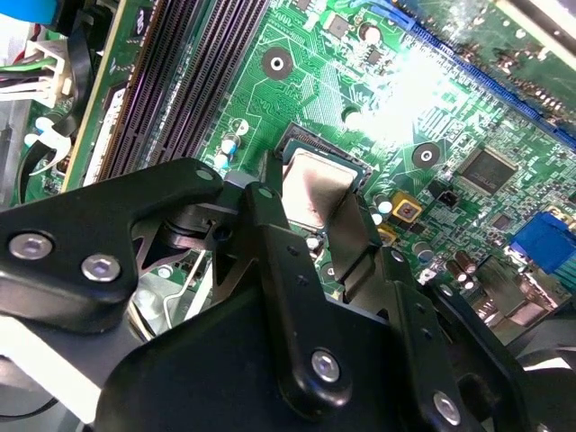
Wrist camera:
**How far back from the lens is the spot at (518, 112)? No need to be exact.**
Around 15 centimeters.

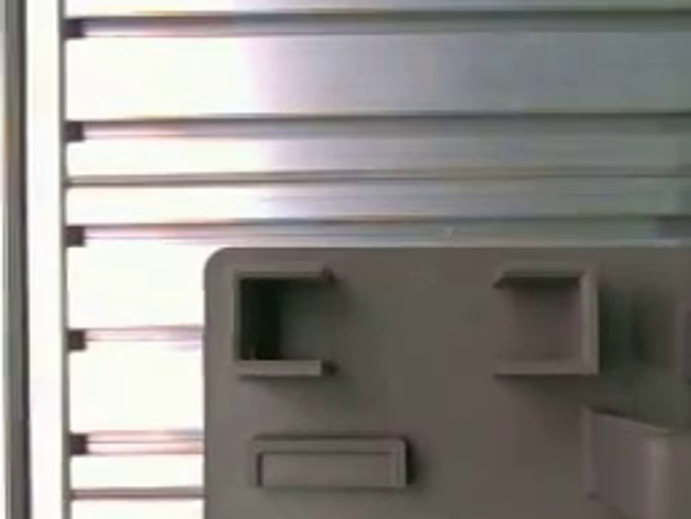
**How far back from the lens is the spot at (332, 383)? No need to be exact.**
Around 40 centimeters.

